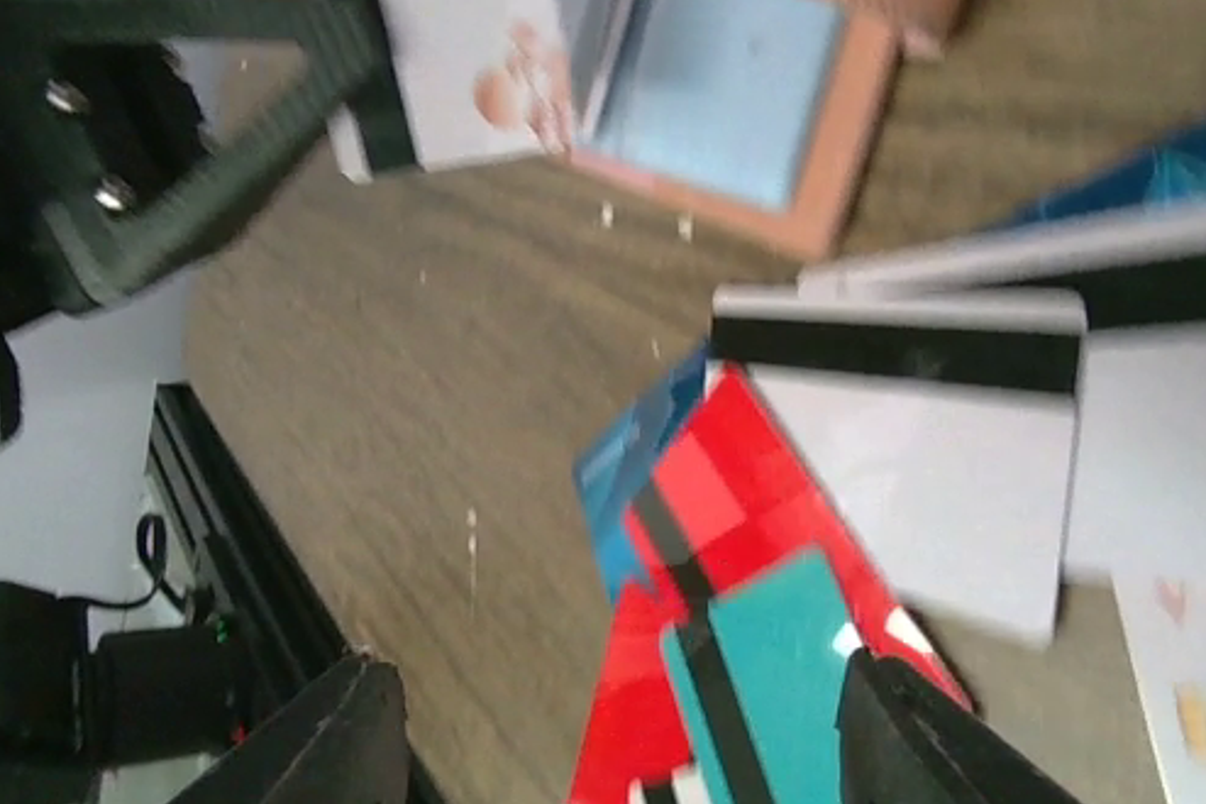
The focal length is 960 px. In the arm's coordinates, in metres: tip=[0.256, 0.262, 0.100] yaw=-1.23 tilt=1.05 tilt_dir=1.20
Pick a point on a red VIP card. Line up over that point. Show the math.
Red VIP card: pixel (733, 504)
Going straight down, the gripper lands at: (1070, 649)
Gap right in the image ~ -0.071 m
Gap up in the image ~ 0.024 m
Image right, in the arm's axes = (cos(yaw), sin(yaw)) = (cos(-1.23), sin(-1.23)) = (0.334, -0.942)
Image up, in the arm's axes = (-sin(yaw), cos(yaw)) = (0.942, 0.334)
Move = gap right * image right + gap up * image up = -0.071 * (0.334, -0.942) + 0.024 * (0.942, 0.334) = (-0.001, 0.075) m
Goal = tip + move = (0.256, 0.262) + (-0.001, 0.075) = (0.255, 0.337) m
Distance to move = sqrt((-0.001)**2 + 0.075**2) = 0.075 m
Lined up already (within 0.02 m)? 0.075 >= 0.02, so no
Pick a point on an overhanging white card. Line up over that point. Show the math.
Overhanging white card: pixel (928, 406)
Going straight down, the gripper lands at: (1070, 649)
Gap right in the image ~ -0.021 m
Gap up in the image ~ 0.039 m
Image right, in the arm's axes = (cos(yaw), sin(yaw)) = (cos(-1.23), sin(-1.23)) = (0.334, -0.942)
Image up, in the arm's axes = (-sin(yaw), cos(yaw)) = (0.942, 0.334)
Move = gap right * image right + gap up * image up = -0.021 * (0.334, -0.942) + 0.039 * (0.942, 0.334) = (0.030, 0.033) m
Goal = tip + move = (0.256, 0.262) + (0.030, 0.033) = (0.286, 0.295) m
Distance to move = sqrt(0.030**2 + 0.033**2) = 0.045 m
Lined up already (within 0.02 m)? 0.045 >= 0.02, so no
